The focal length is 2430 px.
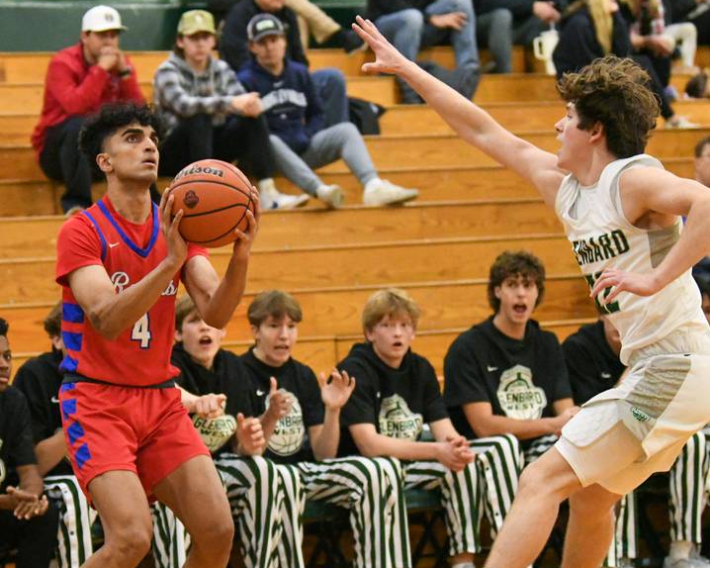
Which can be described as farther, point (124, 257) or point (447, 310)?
point (447, 310)

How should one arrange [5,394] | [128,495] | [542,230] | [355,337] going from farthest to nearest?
[542,230]
[355,337]
[5,394]
[128,495]

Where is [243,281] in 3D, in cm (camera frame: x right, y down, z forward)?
(-36, -1, 789)

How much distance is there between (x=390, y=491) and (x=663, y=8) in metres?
9.00

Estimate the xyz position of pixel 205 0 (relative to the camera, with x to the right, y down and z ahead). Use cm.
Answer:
(-111, -209, 1793)

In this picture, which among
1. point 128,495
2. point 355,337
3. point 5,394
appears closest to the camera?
point 128,495

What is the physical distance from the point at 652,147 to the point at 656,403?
8.90 meters

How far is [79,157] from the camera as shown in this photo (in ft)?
43.0

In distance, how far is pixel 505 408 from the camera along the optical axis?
36.0 feet

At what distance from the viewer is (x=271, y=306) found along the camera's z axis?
34.1 feet

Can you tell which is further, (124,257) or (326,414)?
(326,414)

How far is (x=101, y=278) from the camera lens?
7726 millimetres

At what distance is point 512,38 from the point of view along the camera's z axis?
59.1 ft

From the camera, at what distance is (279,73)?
14.5 meters

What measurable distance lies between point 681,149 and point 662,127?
44 centimetres

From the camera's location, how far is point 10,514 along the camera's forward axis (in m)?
9.32

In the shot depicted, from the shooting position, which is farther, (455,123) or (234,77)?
(234,77)

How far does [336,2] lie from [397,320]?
27.6 feet

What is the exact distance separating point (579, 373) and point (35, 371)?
112 inches

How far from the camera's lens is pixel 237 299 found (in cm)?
796

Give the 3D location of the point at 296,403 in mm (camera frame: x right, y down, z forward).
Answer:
(-255, 516, 10502)

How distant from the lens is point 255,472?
382 inches

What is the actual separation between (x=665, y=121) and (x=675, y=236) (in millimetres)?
9520
